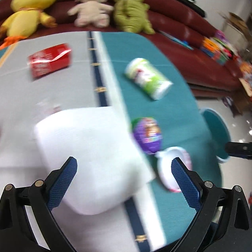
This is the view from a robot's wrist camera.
Query: camera-to-spot at pixel (90, 36) minus camera-to-spot at pixel (193, 201)?
Result: 28.0 cm.
Query: Need depth of the spot at pixel (205, 63) from the camera.
Result: 78.1 cm.
Query: Please report the distance between the lens and the spot at pixel (21, 97).
Result: 17.1 cm.
Query: Is the spot at pixel (181, 89) nearer the camera than the spot at pixel (176, 145) is? (yes/no)
Result: No.
Query: What is the direct line distance between the spot at pixel (193, 201) and the spot at pixel (90, 36)?
Result: 50.2 cm.
Query: How far is the spot at pixel (21, 97) located from the spot at pixel (181, 89)?
Result: 38.0 cm.
Query: Tell me the distance between the spot at pixel (205, 63) and the spot at pixel (207, 87).
Result: 22.0 cm.
